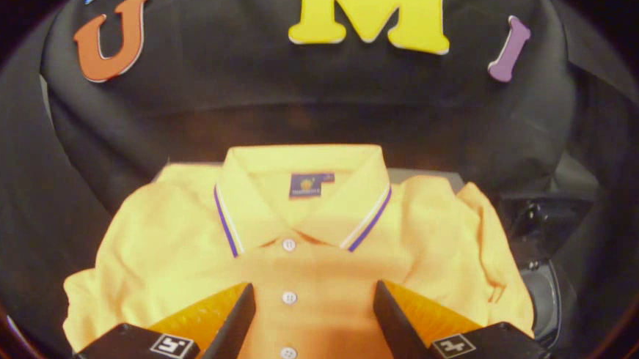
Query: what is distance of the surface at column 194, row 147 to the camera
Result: 61.4 centimetres
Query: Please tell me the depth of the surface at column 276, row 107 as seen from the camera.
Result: 54.8 centimetres
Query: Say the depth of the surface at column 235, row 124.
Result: 57.4 centimetres
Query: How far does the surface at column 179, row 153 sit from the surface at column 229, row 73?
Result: 32.6 centimetres
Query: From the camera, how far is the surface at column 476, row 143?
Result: 65.2 centimetres
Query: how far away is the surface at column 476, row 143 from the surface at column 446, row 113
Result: 19.3 centimetres
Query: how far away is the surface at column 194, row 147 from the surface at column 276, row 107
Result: 28.2 centimetres
